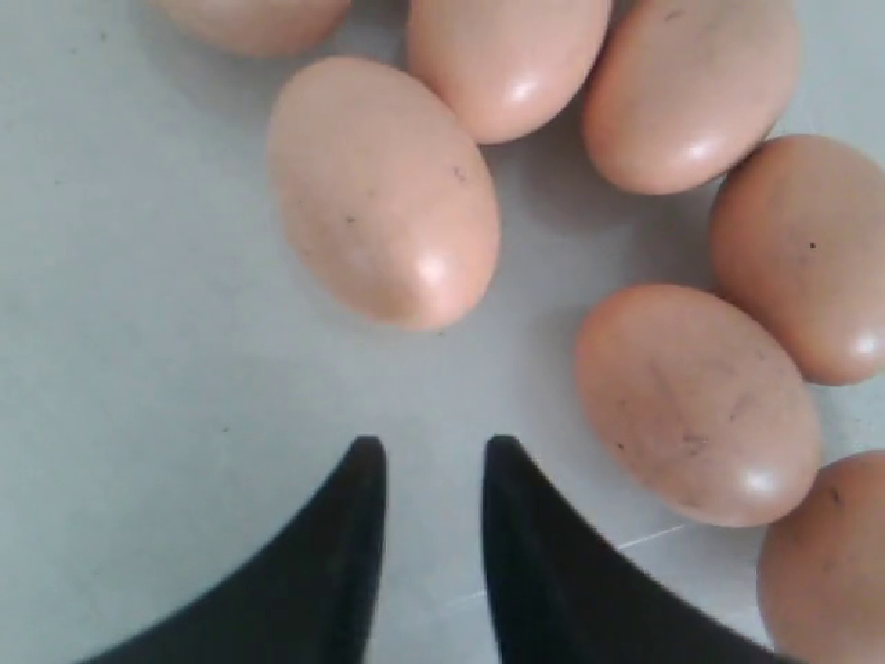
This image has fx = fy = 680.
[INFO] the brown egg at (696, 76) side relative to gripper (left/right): right
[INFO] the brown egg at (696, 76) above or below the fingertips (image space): above
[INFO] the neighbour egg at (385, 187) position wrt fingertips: left by 9mm, then up by 49mm, then forward by 18mm
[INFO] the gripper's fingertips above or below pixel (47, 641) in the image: above
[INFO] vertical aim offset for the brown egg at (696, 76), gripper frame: up by 67mm
